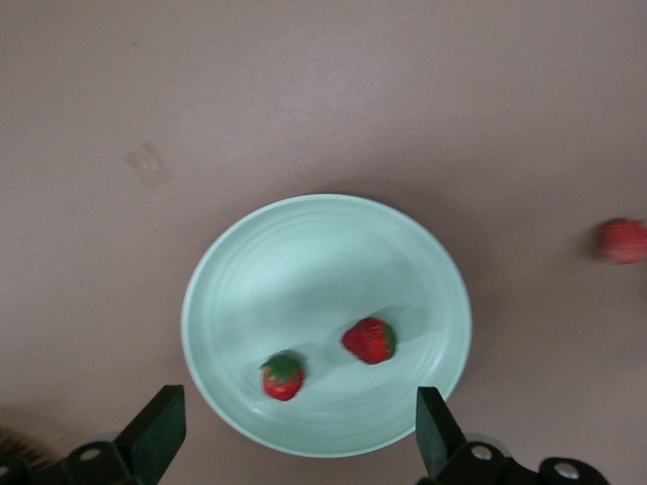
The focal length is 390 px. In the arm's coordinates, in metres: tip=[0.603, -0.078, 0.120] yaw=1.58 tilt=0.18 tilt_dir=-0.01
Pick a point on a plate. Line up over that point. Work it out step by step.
Plate: at (302, 267)
Where the gripper would land: (312, 288)
Gap right in the image ≈ -0.006 m
Gap up in the image ≈ 0.016 m
Image right, in the arm's axes = (cos(yaw), sin(yaw)) = (cos(1.58), sin(1.58)) = (-0.009, 1.000)
Image up, in the arm's axes = (-sin(yaw), cos(yaw)) = (-1.000, -0.009)
Move = gap right * image right + gap up * image up = -0.006 * (-0.009, 1.000) + 0.016 * (-1.000, -0.009) = (-0.016, -0.006) m
Goal = tip + move = (0.603, -0.078) + (-0.016, -0.006) = (0.587, -0.084) m
Length of the move = sqrt((-0.016)^2 + (-0.006)^2) = 0.017 m
Already lined up (within 0.02 m)? 0.017 < 0.02, so yes
